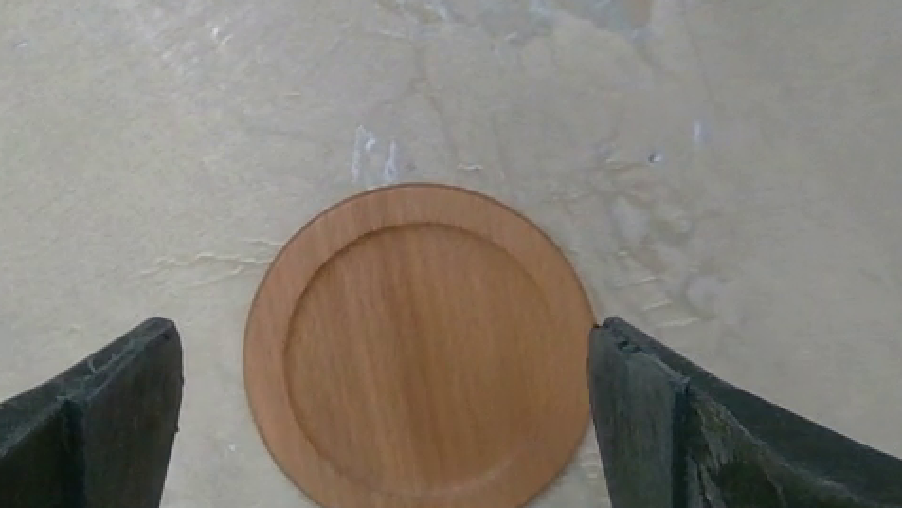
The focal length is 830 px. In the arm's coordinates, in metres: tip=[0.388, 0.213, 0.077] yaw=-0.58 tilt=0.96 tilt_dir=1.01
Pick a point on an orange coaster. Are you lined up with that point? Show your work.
Orange coaster: at (419, 317)
Going straight down, the gripper lands at: (395, 324)
Error right in the picture ~ 0.006 m
Error up in the picture ~ 0.002 m
Picture right, in the arm's axes = (cos(yaw), sin(yaw)) = (cos(-0.58), sin(-0.58)) = (0.836, -0.548)
Picture up, in the arm's axes = (-sin(yaw), cos(yaw)) = (0.548, 0.836)
Move = error right * picture right + error up * picture up = 0.006 * (0.836, -0.548) + 0.002 * (0.548, 0.836) = (0.006, -0.002) m
Goal = tip + move = (0.388, 0.213) + (0.006, -0.002) = (0.394, 0.211) m
Distance to move = sqrt(0.006**2 + (-0.002)**2) = 0.006 m
Lined up (within 0.02 m)? 0.006 < 0.02, so yes
